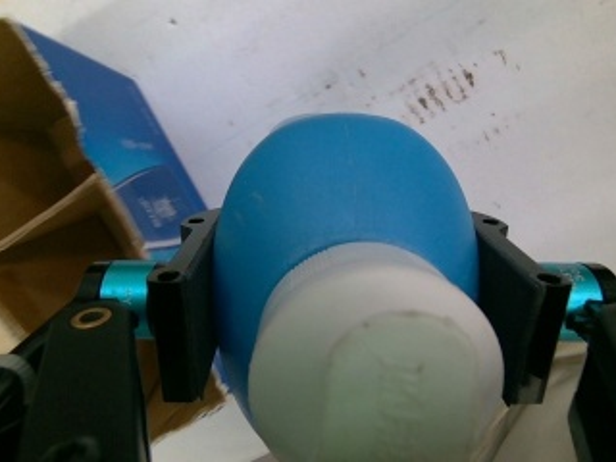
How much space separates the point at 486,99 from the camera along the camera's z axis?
0.377 meters

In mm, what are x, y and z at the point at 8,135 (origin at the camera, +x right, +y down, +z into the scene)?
(-238, -76, 326)

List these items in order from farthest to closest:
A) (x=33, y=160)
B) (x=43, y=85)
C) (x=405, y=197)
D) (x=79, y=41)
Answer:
(x=79, y=41), (x=33, y=160), (x=43, y=85), (x=405, y=197)

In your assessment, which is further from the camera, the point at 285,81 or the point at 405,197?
the point at 285,81

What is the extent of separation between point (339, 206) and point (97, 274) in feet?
0.169

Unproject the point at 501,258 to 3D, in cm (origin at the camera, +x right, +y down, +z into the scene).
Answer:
(4.0, 0.6, 8.8)

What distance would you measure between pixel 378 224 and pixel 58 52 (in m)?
0.261

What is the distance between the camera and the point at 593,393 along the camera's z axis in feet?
0.233

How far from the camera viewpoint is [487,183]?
39.0cm

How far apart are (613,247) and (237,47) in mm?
398

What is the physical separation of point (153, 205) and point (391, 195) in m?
0.220

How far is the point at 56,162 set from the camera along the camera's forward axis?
0.375 m

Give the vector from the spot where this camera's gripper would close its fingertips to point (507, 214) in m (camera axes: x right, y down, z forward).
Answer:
(0.179, -0.023, 0.281)

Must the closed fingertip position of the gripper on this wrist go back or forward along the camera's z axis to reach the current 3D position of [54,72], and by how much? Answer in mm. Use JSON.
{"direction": "forward", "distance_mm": 118}

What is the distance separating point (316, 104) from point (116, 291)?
1.065 feet

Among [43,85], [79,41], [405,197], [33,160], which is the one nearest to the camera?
[405,197]

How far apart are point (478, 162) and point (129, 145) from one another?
11.70 inches

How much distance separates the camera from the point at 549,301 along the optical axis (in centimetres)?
7.7

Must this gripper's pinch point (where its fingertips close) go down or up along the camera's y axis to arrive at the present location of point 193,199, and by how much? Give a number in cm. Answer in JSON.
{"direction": "up", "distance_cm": 3.5}

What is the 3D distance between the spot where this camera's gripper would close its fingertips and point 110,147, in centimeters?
20.0

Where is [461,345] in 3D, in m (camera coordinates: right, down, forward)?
(0.020, 0.015, 0.055)

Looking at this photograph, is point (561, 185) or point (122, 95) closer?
point (122, 95)

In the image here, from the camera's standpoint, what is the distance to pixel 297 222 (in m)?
0.081

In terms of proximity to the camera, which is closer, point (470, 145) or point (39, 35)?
point (39, 35)

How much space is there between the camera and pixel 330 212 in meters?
0.081

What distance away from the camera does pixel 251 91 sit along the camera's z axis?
0.377 m

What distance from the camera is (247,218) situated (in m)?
0.087
